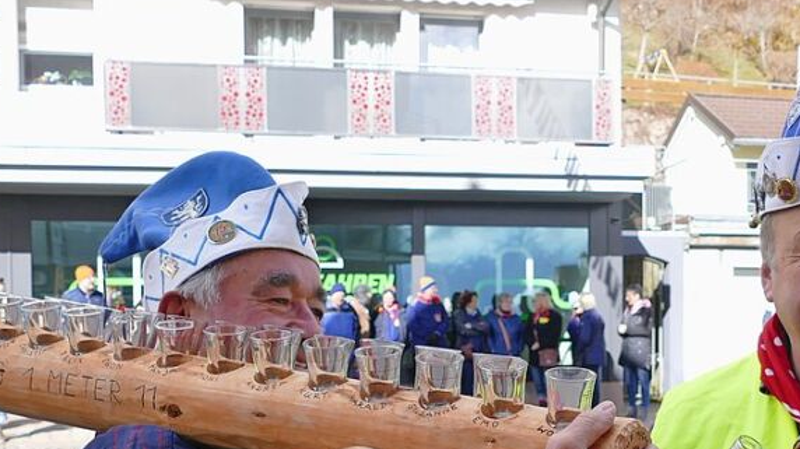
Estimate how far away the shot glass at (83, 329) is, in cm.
174.6
